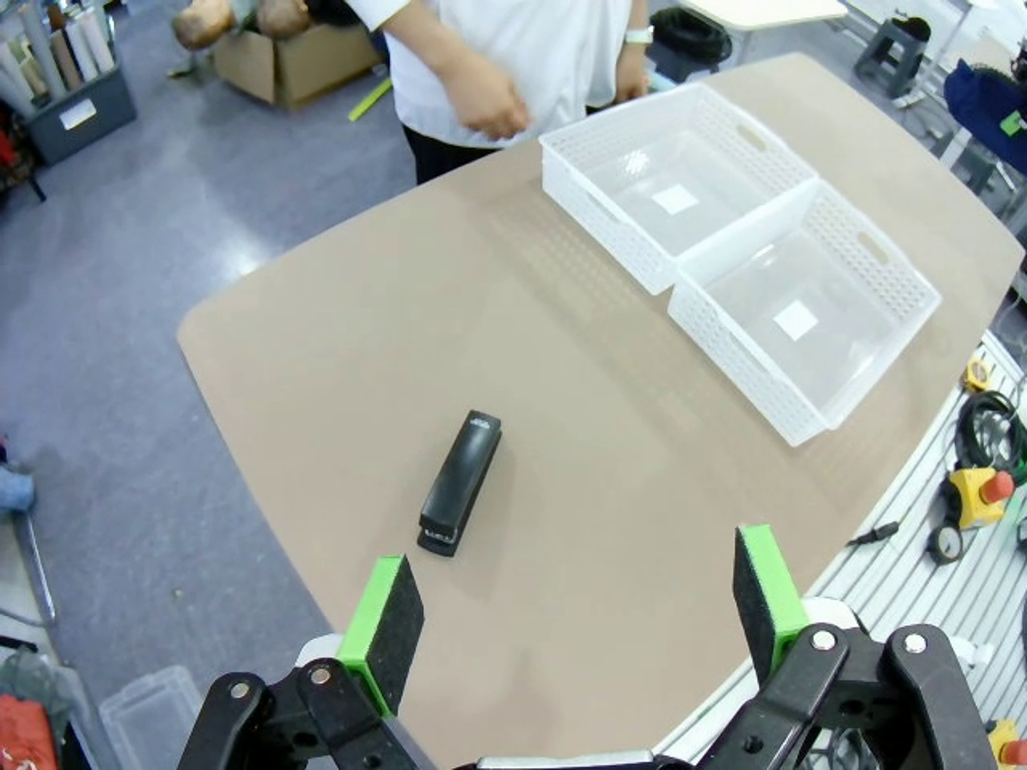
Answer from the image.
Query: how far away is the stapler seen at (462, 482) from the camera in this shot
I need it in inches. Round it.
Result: 18 in
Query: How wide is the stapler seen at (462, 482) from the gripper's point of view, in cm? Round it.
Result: 3 cm
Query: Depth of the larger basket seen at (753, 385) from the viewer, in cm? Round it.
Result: 53 cm
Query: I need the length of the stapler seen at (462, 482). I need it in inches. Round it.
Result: 5 in
